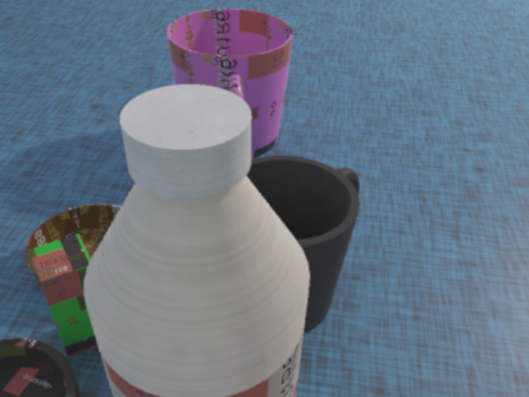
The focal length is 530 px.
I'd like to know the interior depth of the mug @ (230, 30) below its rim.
8 cm
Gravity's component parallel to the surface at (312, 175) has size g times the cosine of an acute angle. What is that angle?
5 degrees
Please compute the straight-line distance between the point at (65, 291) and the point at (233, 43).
27 cm
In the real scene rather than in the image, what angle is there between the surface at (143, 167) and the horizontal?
90 degrees
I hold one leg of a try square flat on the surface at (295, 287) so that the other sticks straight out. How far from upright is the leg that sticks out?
60 degrees
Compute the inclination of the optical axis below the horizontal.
38 degrees
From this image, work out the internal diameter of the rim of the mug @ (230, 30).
9 cm
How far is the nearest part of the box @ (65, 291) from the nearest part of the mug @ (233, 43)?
13 cm
